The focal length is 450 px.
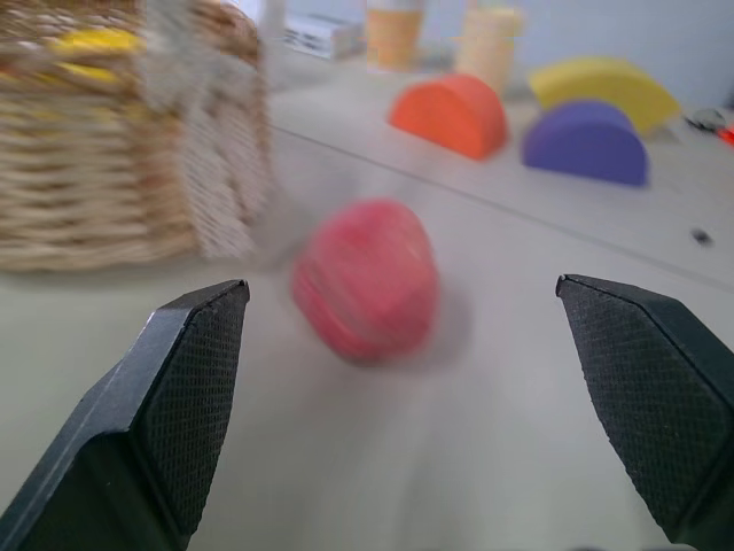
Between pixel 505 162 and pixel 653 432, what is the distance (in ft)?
1.16

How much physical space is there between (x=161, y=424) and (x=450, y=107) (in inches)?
14.60

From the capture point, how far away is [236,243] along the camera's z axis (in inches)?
9.33

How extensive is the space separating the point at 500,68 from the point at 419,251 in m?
0.37

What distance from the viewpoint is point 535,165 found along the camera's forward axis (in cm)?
38.8

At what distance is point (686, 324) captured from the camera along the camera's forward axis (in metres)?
0.07

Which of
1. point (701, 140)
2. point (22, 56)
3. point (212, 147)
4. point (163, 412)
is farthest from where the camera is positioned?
point (701, 140)

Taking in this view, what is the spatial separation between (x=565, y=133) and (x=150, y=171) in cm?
31.8

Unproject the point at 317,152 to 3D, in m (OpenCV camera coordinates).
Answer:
(-0.035, -0.098, 0.363)

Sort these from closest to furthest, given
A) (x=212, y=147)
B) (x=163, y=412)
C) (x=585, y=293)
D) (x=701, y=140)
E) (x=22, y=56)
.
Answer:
(x=163, y=412)
(x=585, y=293)
(x=22, y=56)
(x=212, y=147)
(x=701, y=140)

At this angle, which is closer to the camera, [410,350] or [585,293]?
[585,293]

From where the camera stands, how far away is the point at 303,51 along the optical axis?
572 mm

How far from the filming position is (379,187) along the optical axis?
1.093 ft

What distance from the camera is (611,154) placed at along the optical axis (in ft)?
1.22

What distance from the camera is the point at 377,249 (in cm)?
18.7

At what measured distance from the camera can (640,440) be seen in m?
0.07

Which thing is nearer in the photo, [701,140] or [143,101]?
[143,101]

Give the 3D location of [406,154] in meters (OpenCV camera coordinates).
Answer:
(0.038, -0.100, 0.380)

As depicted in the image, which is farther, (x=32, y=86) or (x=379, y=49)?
(x=379, y=49)

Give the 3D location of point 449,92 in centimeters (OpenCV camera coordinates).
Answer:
(7.2, -15.0, 37.3)

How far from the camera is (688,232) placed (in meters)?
0.34

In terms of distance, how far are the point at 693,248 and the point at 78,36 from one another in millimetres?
451

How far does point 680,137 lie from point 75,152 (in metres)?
0.56
